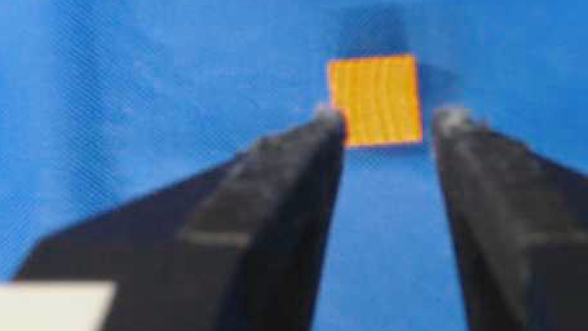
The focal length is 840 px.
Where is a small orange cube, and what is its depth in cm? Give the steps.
Location: (374, 91)
Edge pixels: (371, 58), (378, 145)
Size in the image = √((378 − 371)² + (145 − 58)²) = 87 px
Actual size ≈ 2.5 cm
Distance from the camera = focal length × actual size / size in the image = 840 × 2.5 / 87 = 24.1 cm
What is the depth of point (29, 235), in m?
0.264
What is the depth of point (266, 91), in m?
0.264
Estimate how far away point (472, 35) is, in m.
0.264
